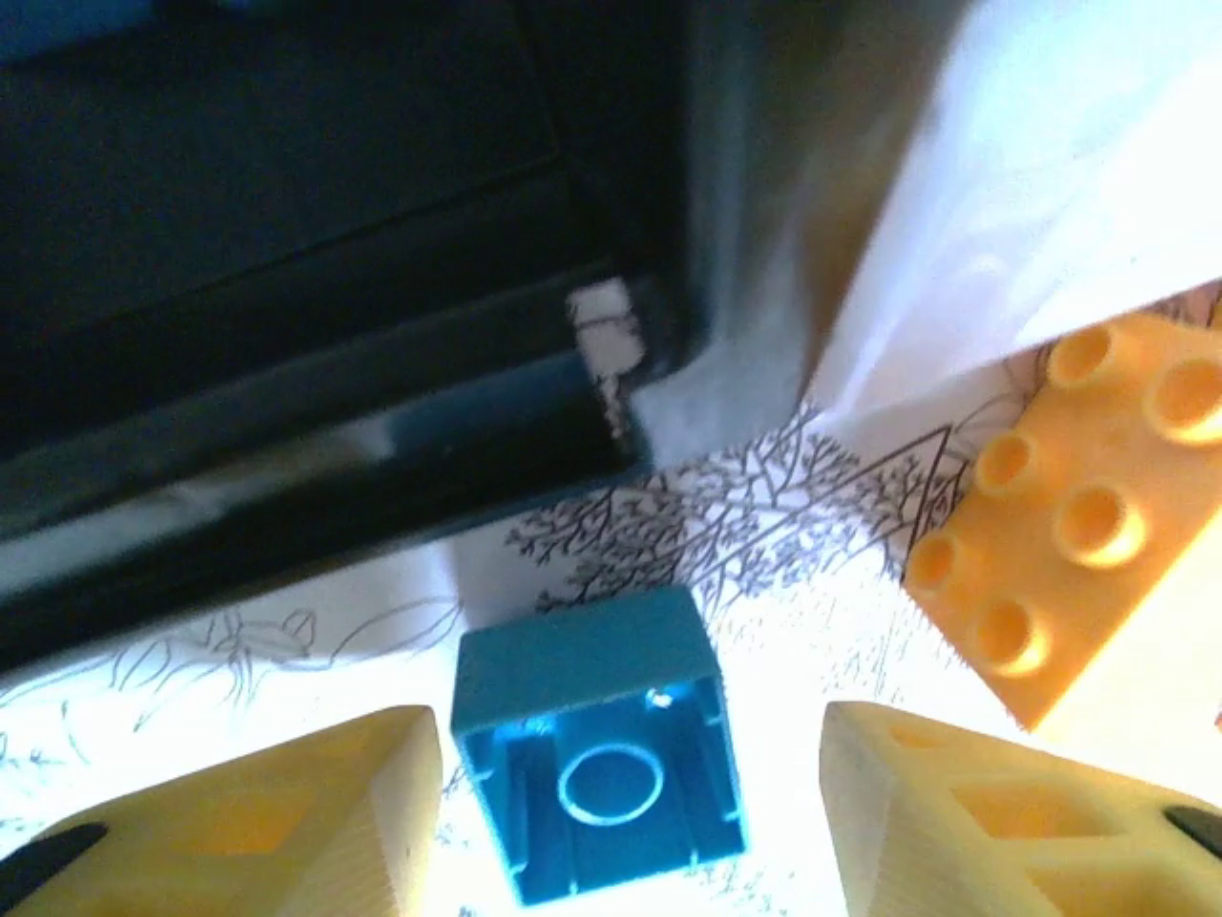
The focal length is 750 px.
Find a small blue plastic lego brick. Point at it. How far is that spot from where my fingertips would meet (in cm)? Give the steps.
Where the fingertips would meet: at (631, 732), depth ~ 9.4 cm
Small blue plastic lego brick: at (587, 726), depth ~ 9.0 cm
Ahead = object depth - fingertip depth = 9.0 - 9.4 = -0.4 cm
Right of the fingertips ~ -0.5 cm
Down from the fingertips ~ -0.2 cm
Total distance = sqrt(ahead**2 + right**2 + down**2) = sqrt((-0.4)**2 + (-0.5)**2 + (-0.2)**2) = 0.7 cm
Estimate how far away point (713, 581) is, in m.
0.107
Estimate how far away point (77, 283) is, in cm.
7.8
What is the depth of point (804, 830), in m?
0.129
